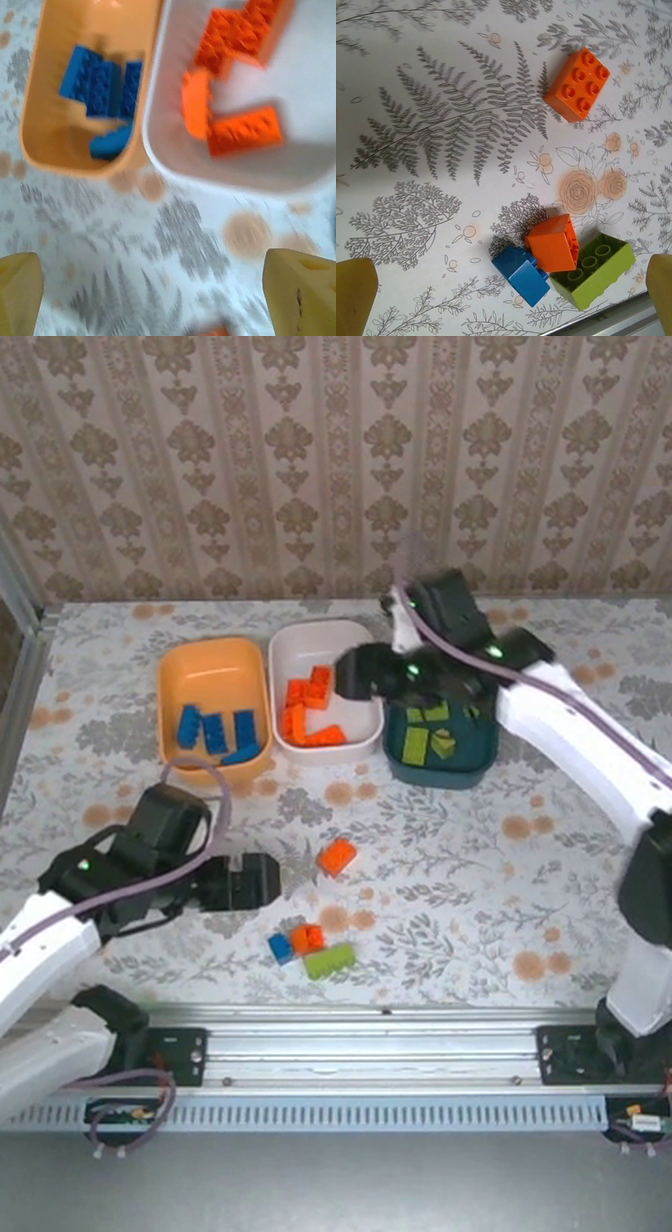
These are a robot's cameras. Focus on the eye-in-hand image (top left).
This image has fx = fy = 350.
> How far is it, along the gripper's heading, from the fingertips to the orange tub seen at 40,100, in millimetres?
Roughly 313 mm.
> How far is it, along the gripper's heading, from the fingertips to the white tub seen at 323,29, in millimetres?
Roughly 232 mm.
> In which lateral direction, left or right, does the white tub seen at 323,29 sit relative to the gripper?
Right.
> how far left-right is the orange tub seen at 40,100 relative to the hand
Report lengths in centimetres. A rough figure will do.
Left by 12 cm.
